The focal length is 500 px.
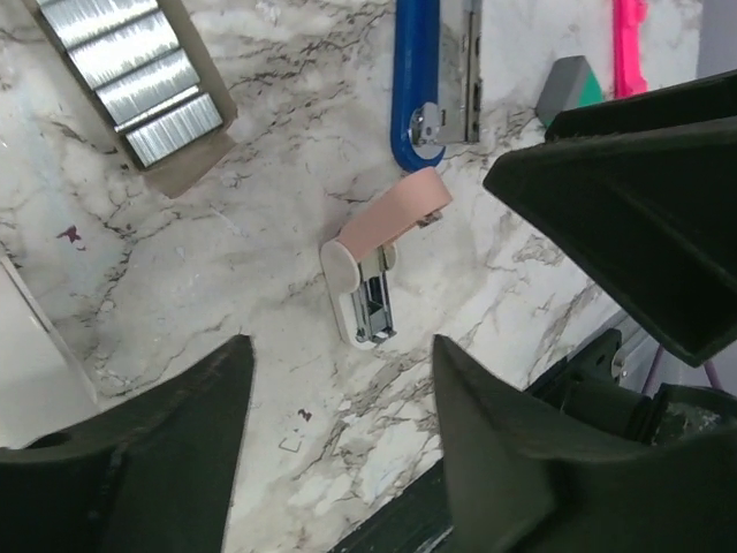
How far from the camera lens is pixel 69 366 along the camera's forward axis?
0.16 m

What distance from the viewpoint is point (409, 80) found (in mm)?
245

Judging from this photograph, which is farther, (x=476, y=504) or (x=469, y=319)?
(x=469, y=319)

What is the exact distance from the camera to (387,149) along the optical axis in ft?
0.83

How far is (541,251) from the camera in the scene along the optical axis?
37.3cm

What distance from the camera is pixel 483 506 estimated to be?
3.38 inches

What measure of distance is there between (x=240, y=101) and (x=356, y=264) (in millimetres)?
82

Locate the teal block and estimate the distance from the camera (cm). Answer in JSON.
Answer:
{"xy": [569, 88], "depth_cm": 32.1}

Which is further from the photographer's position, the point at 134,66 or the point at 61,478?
the point at 134,66

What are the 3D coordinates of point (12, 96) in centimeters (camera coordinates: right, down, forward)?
(-10.9, -5.5, 15.1)

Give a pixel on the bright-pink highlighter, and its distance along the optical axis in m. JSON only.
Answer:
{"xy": [629, 46], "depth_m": 0.386}

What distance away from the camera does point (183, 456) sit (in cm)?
8.9

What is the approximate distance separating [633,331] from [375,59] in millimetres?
425

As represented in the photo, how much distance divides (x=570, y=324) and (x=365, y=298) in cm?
25.9

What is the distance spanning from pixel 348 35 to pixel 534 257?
0.22 m

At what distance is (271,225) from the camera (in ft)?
0.72

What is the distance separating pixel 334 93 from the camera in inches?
8.95

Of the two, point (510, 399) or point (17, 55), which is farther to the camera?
point (17, 55)

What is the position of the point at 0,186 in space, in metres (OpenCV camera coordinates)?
(-0.114, -0.028, 0.153)
